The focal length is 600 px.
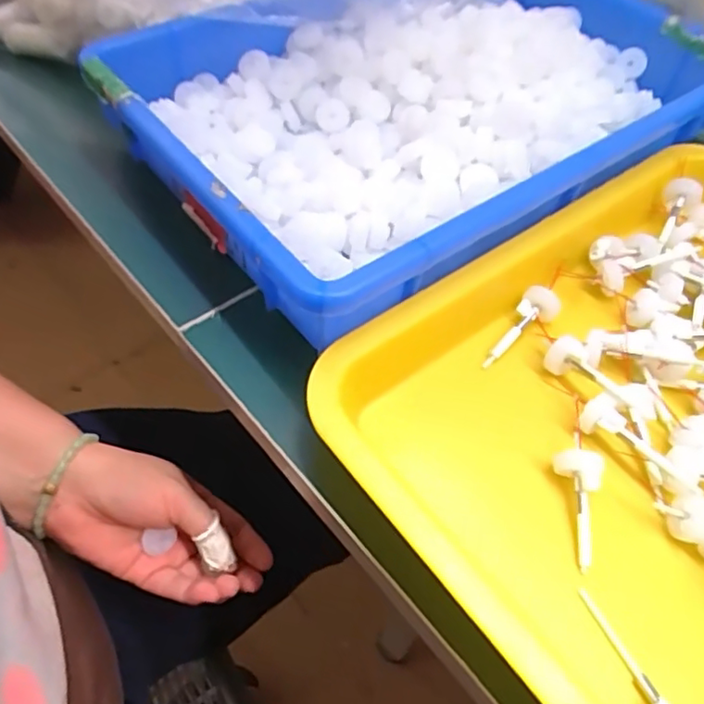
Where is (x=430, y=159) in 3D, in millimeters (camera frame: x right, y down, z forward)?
(44, -108, 338)

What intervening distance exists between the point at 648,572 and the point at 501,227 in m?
0.17

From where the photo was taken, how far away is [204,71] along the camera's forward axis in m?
0.39

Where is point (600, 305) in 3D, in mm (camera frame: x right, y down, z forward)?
(141, -27, 341)

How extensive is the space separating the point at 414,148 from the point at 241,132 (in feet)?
0.36

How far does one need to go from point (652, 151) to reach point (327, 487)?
282 mm

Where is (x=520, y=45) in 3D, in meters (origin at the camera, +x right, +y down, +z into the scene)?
(0.106, -0.193, 0.379)

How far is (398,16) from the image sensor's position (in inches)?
16.49

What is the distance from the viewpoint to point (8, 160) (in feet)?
3.11

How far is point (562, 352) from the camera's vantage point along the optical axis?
29.9cm

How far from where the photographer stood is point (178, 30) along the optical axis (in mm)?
384

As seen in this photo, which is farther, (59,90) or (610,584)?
(59,90)

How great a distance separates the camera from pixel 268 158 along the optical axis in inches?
14.09

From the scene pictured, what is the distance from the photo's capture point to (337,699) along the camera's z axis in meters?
0.86

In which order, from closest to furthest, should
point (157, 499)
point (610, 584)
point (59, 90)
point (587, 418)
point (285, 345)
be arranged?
point (610, 584) < point (587, 418) < point (285, 345) < point (157, 499) < point (59, 90)

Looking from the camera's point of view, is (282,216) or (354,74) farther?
(354,74)

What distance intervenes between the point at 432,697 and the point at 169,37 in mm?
857

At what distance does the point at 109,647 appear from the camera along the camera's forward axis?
1.285ft

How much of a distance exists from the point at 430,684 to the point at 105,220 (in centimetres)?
78.1

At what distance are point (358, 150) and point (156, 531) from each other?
26.6cm

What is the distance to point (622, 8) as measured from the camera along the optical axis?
0.45 metres

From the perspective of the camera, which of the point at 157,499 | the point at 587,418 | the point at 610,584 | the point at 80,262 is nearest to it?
the point at 610,584

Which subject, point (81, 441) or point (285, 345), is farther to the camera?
point (81, 441)
